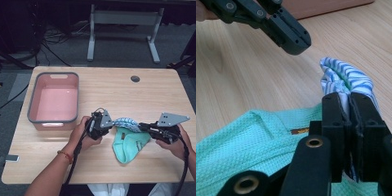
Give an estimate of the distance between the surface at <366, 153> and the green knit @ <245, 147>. 14.2 cm.
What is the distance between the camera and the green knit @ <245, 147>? 19.6 cm.
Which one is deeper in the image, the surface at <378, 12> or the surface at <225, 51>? The surface at <378, 12>.
